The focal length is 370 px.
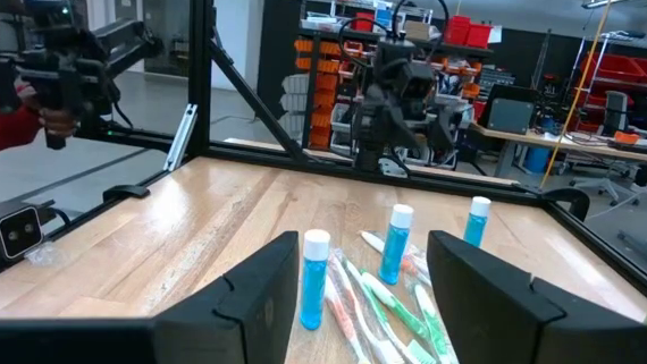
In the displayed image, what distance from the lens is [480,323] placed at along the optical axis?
0.076 m

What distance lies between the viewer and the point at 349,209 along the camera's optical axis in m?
0.612

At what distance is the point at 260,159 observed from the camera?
776 millimetres

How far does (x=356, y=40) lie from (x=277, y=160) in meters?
1.805

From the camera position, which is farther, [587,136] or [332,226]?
[587,136]

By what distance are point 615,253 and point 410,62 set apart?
0.418 metres

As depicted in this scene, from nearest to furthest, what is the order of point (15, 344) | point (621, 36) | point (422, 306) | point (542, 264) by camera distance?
1. point (15, 344)
2. point (422, 306)
3. point (542, 264)
4. point (621, 36)

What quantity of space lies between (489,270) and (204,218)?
486 millimetres

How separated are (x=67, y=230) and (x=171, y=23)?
5.654 meters

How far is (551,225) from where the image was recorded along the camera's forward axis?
65.3 centimetres

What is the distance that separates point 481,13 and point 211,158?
5082 millimetres

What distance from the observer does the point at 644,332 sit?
41 mm

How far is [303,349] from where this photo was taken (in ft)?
1.024

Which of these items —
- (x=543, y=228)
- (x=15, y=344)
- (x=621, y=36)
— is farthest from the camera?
(x=621, y=36)

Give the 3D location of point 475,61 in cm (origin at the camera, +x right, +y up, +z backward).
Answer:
(91.0, 72.3, -217.8)

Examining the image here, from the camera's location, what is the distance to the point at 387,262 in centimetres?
41.2

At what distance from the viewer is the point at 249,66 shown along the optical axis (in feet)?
17.283

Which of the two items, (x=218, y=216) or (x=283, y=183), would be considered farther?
(x=283, y=183)

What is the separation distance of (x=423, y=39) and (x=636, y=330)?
239.5 cm

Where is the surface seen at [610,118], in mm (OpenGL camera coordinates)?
(2702, 600, -3384)

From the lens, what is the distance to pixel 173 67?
17.279ft

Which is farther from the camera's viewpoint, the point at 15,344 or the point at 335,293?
the point at 335,293

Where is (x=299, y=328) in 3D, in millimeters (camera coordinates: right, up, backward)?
(-22, -135, -336)
